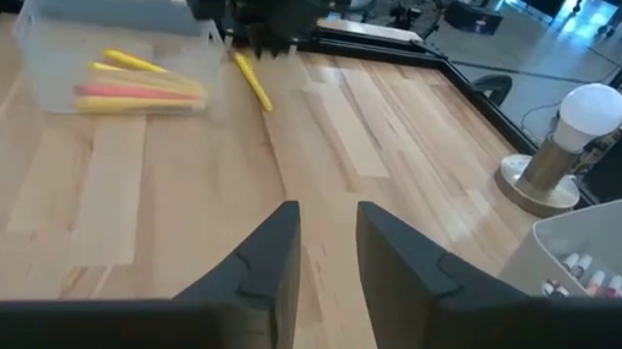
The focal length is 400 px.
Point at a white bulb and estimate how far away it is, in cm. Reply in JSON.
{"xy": [593, 110], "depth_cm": 41.6}
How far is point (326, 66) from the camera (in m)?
0.649
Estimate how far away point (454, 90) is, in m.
0.710
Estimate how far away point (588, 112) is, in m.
0.418
